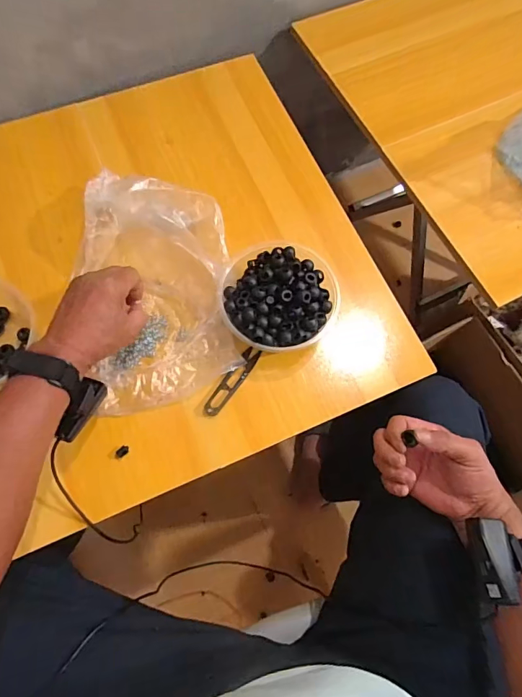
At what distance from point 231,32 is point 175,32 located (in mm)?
111

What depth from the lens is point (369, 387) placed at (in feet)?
1.76

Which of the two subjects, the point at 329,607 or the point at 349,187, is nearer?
the point at 329,607

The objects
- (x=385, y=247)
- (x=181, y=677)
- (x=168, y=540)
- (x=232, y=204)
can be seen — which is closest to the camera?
(x=181, y=677)

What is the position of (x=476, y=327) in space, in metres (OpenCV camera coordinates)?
(0.434, -0.043, 0.856)

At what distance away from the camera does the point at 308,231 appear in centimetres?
60.2

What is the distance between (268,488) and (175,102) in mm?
781

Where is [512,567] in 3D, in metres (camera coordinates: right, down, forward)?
(0.224, 0.195, 0.380)

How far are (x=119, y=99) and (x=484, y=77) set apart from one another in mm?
658

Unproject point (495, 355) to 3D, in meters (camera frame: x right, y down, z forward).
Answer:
(0.459, 0.013, 0.834)

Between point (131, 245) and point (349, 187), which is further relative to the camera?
point (349, 187)

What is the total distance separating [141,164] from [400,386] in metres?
0.49

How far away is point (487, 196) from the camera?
0.65 metres

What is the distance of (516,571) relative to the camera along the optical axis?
15.01 inches

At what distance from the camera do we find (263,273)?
52.5 centimetres

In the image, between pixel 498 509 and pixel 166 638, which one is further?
pixel 166 638

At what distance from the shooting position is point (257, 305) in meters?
0.51

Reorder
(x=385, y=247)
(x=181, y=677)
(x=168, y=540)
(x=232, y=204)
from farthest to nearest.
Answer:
1. (x=385, y=247)
2. (x=168, y=540)
3. (x=232, y=204)
4. (x=181, y=677)

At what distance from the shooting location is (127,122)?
25.66 inches

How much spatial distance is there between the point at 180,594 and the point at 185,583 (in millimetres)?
23

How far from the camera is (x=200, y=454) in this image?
49.9 centimetres

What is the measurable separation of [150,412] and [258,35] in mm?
690

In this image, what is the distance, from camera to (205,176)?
62.9cm
